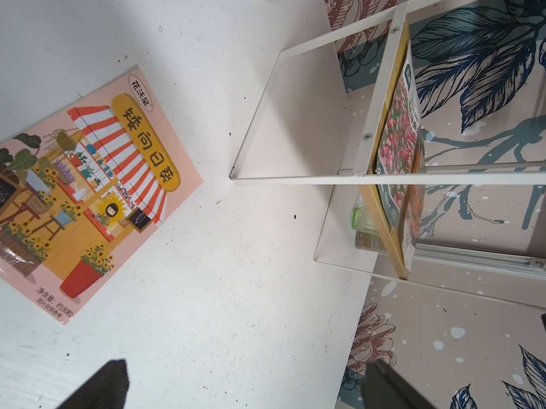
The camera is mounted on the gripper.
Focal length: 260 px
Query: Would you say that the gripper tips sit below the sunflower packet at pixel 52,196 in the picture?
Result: Yes
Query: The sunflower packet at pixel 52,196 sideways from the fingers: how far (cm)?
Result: Left: 14.1 cm
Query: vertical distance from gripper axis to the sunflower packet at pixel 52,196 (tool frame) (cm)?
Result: Up: 1.9 cm
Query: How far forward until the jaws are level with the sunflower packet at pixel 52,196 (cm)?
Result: About 11.4 cm
